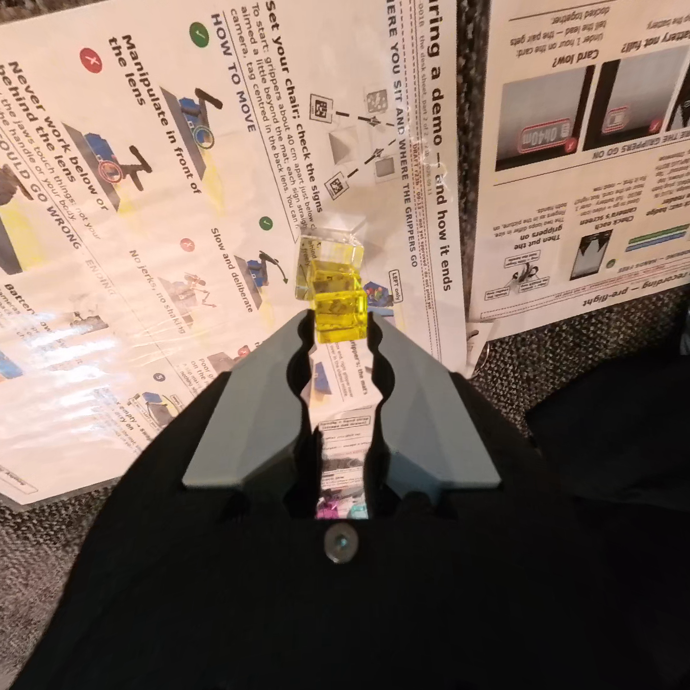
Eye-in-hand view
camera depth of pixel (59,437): 242 millimeters
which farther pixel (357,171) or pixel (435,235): pixel (435,235)
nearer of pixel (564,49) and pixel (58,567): pixel (564,49)
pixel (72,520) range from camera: 297 millimeters
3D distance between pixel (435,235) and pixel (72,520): 442 millimeters
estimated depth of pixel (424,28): 154 millimeters
